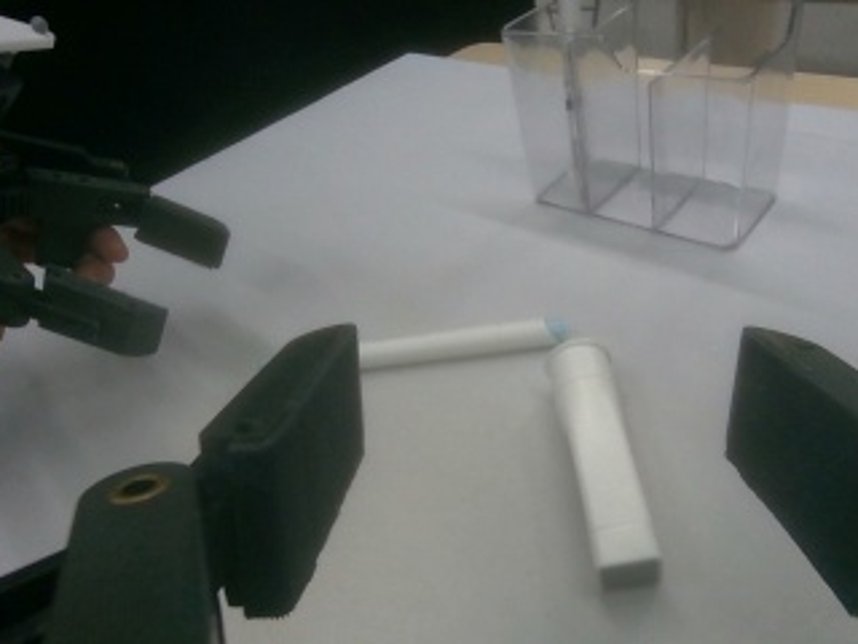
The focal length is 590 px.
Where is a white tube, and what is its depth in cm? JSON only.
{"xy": [620, 535], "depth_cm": 17.3}
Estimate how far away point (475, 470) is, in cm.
22.5
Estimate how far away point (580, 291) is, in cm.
29.1
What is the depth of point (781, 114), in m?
0.272
